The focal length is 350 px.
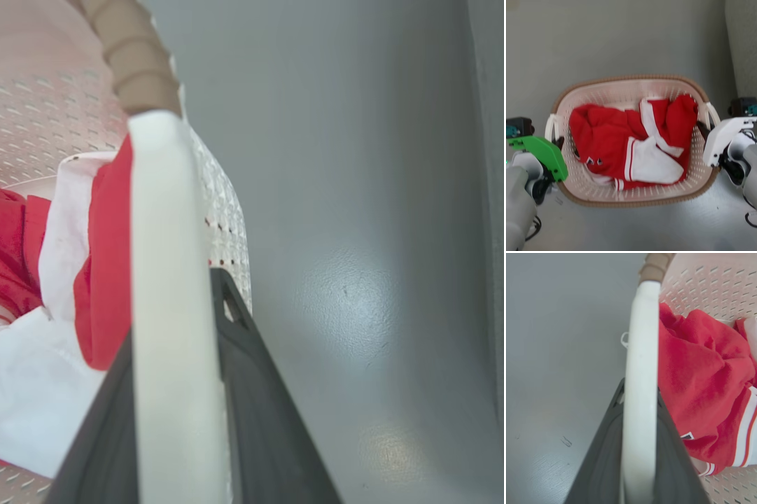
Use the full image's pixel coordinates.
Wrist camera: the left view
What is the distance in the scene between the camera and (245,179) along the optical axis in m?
0.222

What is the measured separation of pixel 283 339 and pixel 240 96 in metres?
0.158

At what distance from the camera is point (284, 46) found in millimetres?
230

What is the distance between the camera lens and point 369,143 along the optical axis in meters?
0.214

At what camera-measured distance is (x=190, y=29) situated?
0.244 metres

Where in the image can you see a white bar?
(164, 279)

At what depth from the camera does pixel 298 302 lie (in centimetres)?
21.1

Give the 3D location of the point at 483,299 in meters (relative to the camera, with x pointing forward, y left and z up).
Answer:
(0.199, -0.116, -0.024)

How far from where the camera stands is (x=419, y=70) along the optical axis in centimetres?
21.4

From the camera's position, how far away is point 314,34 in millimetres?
228

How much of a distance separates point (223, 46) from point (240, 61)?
0.062 ft

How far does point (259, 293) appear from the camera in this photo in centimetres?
21.4

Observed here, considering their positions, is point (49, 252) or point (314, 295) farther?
point (314, 295)

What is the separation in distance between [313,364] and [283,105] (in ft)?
0.522

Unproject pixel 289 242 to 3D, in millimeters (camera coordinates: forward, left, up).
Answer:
(214, -22, 6)

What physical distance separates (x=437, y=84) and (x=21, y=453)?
292mm

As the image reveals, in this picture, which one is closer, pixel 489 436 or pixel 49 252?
pixel 49 252

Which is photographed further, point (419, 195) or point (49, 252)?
point (419, 195)
